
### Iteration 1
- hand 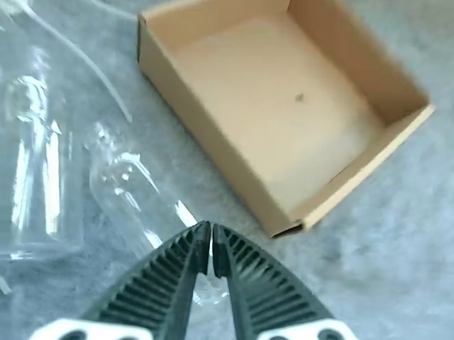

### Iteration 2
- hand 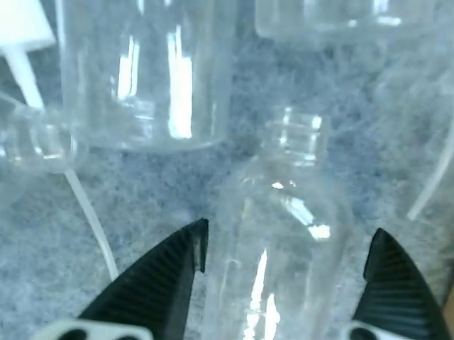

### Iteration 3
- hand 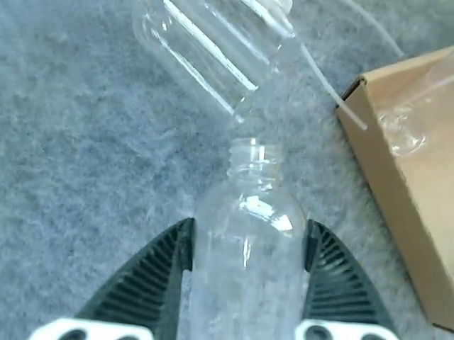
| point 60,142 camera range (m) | 0.200 |
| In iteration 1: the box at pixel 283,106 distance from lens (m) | 0.243 |
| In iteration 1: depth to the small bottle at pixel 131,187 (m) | 0.188 |
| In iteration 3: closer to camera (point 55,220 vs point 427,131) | point 55,220 |
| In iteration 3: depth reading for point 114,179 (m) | 0.197 |
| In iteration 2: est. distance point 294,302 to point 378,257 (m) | 0.051 |
